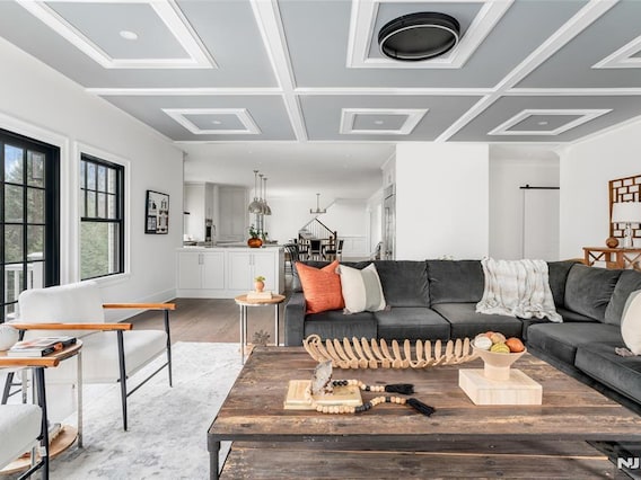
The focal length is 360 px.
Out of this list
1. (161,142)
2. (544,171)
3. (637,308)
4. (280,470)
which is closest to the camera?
(280,470)

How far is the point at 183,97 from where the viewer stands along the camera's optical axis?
3.82m

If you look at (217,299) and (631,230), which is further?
(217,299)

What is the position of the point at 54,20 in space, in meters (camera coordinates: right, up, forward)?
(-1.85, 1.53, 2.50)

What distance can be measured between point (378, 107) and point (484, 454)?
3.54 meters

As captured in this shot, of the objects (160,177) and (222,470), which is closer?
(222,470)

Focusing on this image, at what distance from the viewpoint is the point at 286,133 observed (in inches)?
204

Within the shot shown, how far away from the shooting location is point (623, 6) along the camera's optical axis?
7.28ft

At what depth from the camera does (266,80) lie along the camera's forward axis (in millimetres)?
3388

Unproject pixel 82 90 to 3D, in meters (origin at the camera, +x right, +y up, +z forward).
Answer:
(-2.48, 1.56, 3.75)

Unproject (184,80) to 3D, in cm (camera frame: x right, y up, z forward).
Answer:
(-129, 152, 339)

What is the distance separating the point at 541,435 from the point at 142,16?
3142mm

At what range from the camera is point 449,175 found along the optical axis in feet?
19.0

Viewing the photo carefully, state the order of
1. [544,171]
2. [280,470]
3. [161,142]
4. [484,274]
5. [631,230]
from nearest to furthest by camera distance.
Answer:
[280,470] < [484,274] < [631,230] < [161,142] < [544,171]

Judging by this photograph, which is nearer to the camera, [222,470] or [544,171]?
[222,470]

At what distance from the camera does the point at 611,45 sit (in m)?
2.68

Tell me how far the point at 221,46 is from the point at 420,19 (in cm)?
149

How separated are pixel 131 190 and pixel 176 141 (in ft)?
4.29

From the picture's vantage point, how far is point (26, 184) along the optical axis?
128 inches

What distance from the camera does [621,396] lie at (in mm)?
1961

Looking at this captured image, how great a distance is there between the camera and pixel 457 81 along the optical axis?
11.0ft

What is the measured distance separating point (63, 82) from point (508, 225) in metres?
7.32

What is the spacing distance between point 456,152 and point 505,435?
5.31 m
